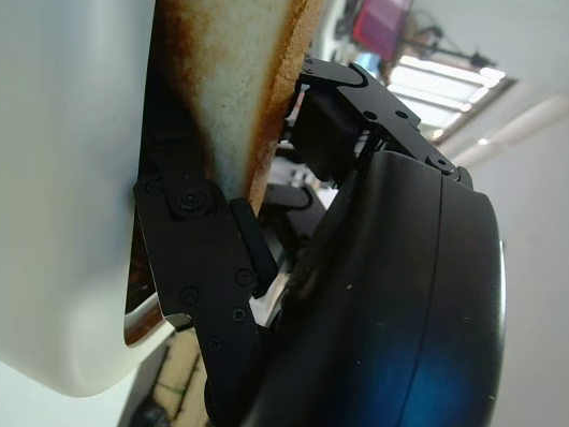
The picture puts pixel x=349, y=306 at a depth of 6 centimeters.
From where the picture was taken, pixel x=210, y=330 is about 7 centimeters away.
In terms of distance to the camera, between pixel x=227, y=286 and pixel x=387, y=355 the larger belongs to pixel x=227, y=286.
